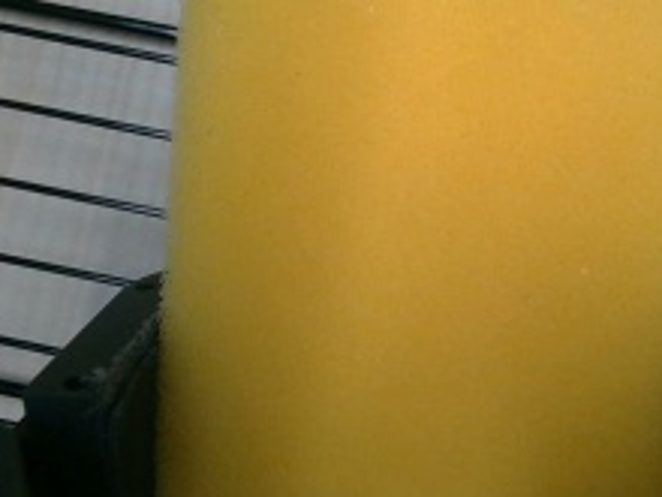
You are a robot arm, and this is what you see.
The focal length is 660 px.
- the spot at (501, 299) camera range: 6.8 cm
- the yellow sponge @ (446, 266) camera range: 6.8 cm
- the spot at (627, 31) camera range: 6.7 cm
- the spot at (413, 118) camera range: 6.7 cm
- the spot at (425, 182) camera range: 6.8 cm
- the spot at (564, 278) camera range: 6.8 cm
